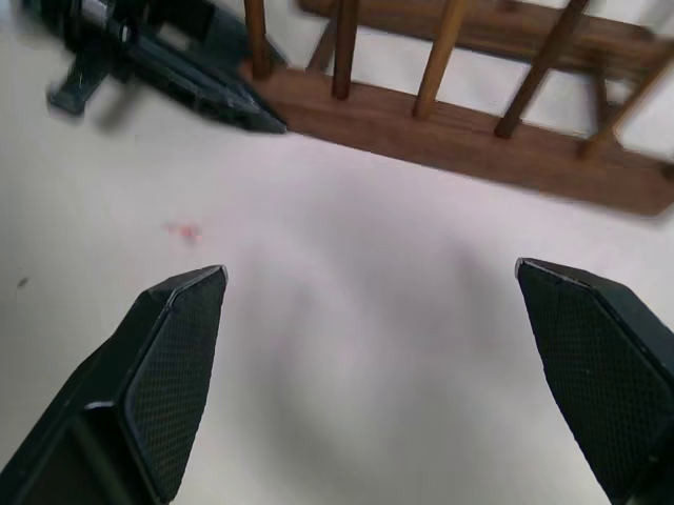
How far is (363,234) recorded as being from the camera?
0.17 metres

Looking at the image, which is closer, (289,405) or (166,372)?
(166,372)

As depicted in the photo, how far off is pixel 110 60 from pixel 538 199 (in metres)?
0.20

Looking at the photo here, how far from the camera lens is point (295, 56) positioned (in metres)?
0.22

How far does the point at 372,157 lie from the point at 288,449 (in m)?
0.13

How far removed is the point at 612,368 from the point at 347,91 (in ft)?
0.51

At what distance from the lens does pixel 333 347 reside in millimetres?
149

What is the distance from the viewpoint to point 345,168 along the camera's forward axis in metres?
0.19

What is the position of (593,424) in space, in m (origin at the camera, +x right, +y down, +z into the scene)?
(0.046, 0.030, 0.072)

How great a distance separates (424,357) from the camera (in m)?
0.15

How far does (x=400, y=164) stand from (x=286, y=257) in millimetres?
71

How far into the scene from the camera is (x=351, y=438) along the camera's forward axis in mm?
134

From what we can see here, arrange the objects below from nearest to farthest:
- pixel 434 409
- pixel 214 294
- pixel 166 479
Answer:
pixel 166 479 < pixel 214 294 < pixel 434 409

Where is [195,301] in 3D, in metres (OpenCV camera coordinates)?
(-0.027, 0.010, 0.082)

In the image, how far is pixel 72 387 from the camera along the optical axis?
59 millimetres

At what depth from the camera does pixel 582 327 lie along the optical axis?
0.248ft

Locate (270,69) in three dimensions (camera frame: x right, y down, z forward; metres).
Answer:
(-0.028, -0.084, 0.191)

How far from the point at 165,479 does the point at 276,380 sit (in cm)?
7.4

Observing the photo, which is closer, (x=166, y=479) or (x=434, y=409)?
(x=166, y=479)

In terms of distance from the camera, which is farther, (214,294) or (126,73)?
(126,73)

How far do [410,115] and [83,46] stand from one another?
0.456 ft

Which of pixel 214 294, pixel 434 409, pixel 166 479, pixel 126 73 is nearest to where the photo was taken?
pixel 166 479

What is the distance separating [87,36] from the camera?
16.3 centimetres
